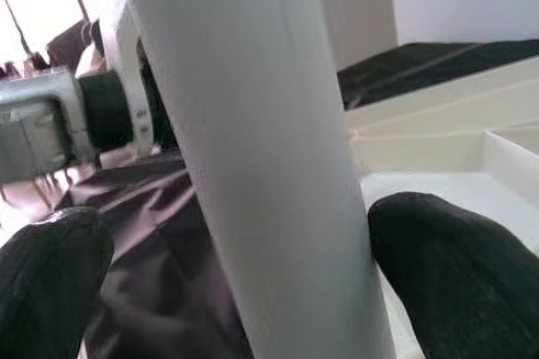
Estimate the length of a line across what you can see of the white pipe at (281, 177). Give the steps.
Physical span ≈ 3.0 cm
Edges: (200, 198), (350, 161)
Span in pixels = √((350 - 200)² + (198 - 161)²) = 154 px
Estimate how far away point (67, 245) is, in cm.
8.0
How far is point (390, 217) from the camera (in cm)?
8.7
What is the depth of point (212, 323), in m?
0.297
